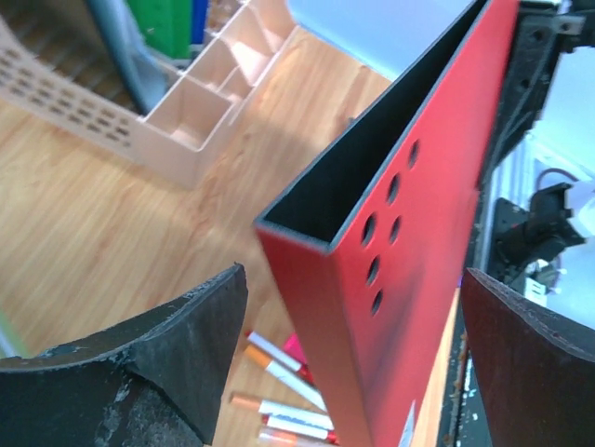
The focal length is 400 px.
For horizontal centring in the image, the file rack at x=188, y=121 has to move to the right.
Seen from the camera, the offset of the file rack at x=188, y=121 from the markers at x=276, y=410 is 0.129 m to the left, 0.329 m up and 0.084 m forward.
